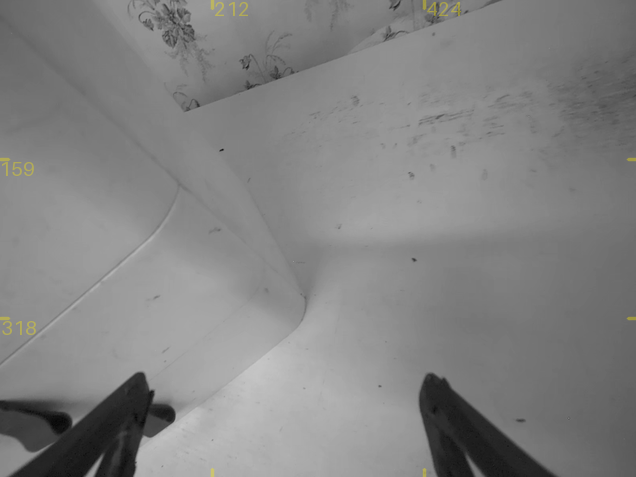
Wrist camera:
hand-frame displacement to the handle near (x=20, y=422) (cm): 13.0 to the left / 4.8 down / 1.6 forward
